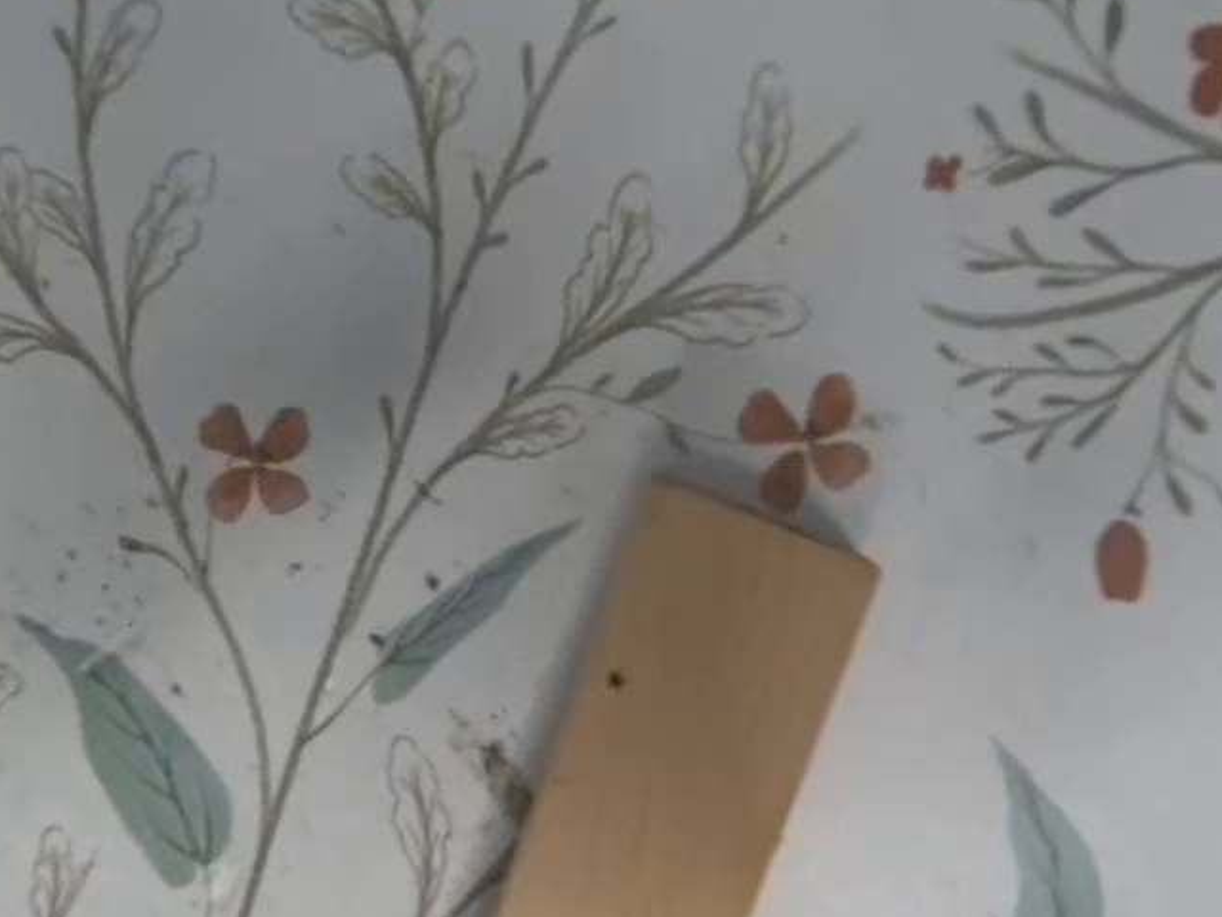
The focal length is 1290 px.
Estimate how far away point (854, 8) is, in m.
0.139
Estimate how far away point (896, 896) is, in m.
0.145
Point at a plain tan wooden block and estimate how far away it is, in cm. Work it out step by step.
Pixel: (732, 621)
Edge pixels: (525, 828), (749, 913)
Span in the image = sqrt((749 - 525)^2 + (913 - 828)^2) = 240 px
Actual span: about 2.4 cm
Distance from the camera = focal length * actual span / span in the image = 1290 * 2.4 / 240 = 12.9 cm
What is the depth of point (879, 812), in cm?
14.5
